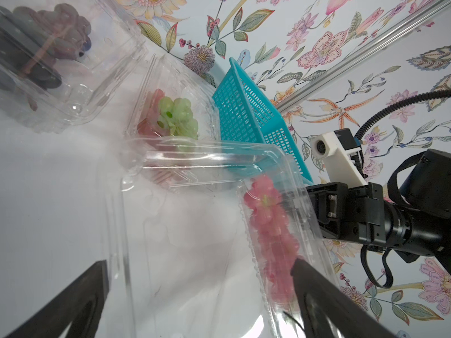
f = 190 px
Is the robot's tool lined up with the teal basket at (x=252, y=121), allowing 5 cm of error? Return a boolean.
False

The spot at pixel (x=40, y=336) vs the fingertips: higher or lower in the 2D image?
Lower

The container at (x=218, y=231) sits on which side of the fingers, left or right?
Right

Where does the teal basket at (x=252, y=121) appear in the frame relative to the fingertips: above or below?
Above

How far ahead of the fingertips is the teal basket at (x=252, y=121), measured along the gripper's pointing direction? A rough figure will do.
29 cm

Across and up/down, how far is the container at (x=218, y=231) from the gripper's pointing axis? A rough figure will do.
3 cm right / 13 cm down

